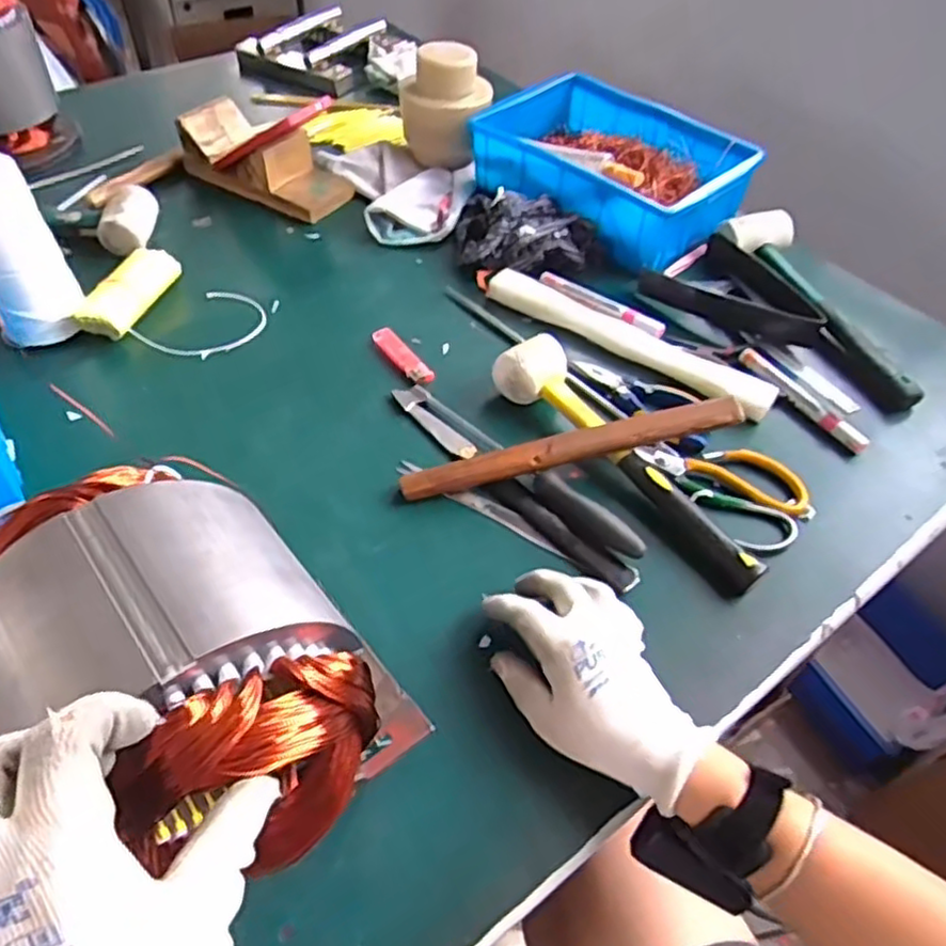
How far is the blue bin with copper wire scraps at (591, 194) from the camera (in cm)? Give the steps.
Edges: (478, 114), (725, 221)
Actual size: about 31.8 cm
Size in pixels = sqrt((725 - 478)^2 + (221 - 114)^2) = 269 px
Focal length: about 730 px
Depth = focal length * actual size / size in pixels = 730 * 31.8 / 269 = 86.3 cm
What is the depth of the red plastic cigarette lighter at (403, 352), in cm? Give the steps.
Edges: (376, 330), (427, 384)
Actual size: about 7.0 cm
Size in pixels = sqrt((427 - 376)^2 + (384 - 330)^2) = 74 px
Depth = focal length * actual size / size in pixels = 730 * 7.0 / 74 = 69.1 cm
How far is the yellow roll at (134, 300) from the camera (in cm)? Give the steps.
Edges: (165, 251), (89, 333)
Actual size: about 10.9 cm
Size in pixels = sqrt((165 - 89)^2 + (333 - 251)^2) = 112 px
Depth = focal length * actual size / size in pixels = 730 * 10.9 / 112 = 71.0 cm
